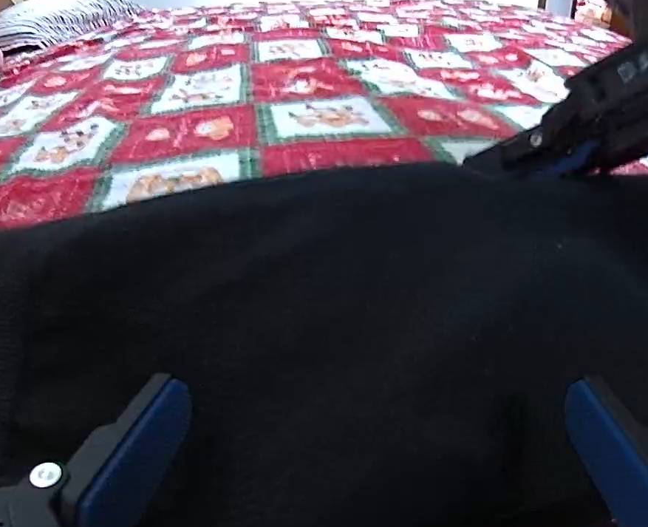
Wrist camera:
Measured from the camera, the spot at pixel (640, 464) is 6.0 centimetres away.
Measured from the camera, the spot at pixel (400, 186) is 17.4 centimetres away.
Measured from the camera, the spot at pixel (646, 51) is 10.5 centimetres away.
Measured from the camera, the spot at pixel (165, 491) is 9.6 centimetres away.
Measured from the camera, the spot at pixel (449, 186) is 17.7 centimetres away.
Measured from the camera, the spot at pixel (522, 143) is 16.8 centimetres away.
